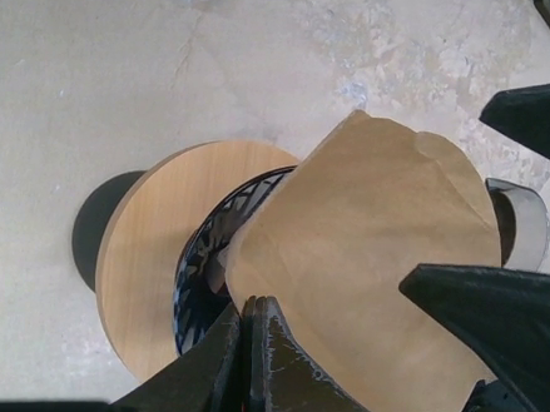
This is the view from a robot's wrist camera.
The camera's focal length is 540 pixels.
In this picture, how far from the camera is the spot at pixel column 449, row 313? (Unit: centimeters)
The camera is 15.2 cm from the spot at pixel column 449, row 313.
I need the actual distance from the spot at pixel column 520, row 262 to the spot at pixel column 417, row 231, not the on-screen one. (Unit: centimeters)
I get 24.1 cm.
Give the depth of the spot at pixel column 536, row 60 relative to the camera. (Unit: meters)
Estimated at 0.563 m.
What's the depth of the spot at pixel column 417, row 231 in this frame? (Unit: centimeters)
Somewhere near 18.0 cm.
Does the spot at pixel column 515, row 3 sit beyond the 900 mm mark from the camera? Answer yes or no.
No.
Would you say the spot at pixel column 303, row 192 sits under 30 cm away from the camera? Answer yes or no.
Yes.
